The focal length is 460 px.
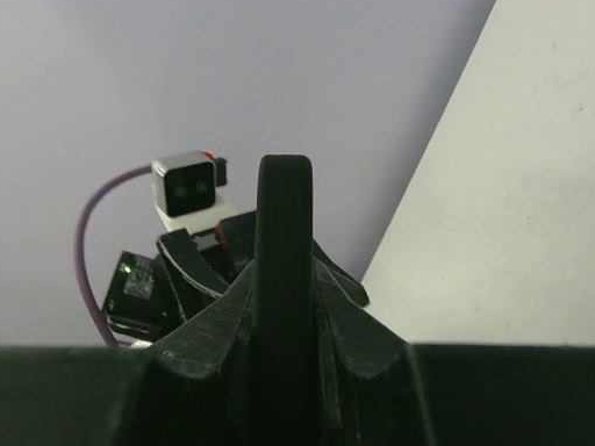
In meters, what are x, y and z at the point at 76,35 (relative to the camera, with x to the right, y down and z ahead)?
(-0.330, -0.280, 0.670)

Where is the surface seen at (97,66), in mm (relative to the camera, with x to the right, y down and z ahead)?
(-306, -239, 687)

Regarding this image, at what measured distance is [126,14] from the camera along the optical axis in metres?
0.682

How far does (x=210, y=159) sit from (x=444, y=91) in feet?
2.139

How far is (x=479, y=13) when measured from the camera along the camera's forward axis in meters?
0.846

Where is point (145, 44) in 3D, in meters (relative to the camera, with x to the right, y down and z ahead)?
(-0.235, -0.277, 0.700)

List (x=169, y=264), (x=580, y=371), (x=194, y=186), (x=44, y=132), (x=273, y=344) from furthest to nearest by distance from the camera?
(x=44, y=132) → (x=194, y=186) → (x=169, y=264) → (x=273, y=344) → (x=580, y=371)

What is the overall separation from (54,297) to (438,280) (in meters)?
0.612

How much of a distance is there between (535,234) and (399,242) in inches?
10.70

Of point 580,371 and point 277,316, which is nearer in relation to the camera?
point 580,371

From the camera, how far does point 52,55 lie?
66.7 cm

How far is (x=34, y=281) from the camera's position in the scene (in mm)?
735

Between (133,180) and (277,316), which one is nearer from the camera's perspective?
(277,316)

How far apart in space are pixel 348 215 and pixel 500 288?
35.9cm

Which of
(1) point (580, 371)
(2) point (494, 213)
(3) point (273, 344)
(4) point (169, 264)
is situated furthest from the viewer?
(2) point (494, 213)

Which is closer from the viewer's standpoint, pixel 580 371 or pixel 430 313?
pixel 580 371

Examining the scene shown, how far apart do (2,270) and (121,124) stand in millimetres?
296

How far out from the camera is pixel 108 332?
41.0cm

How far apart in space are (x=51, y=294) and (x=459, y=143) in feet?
2.326

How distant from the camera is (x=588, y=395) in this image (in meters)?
0.033

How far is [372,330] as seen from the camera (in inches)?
3.52

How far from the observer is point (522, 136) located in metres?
0.614

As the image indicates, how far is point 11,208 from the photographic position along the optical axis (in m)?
0.699
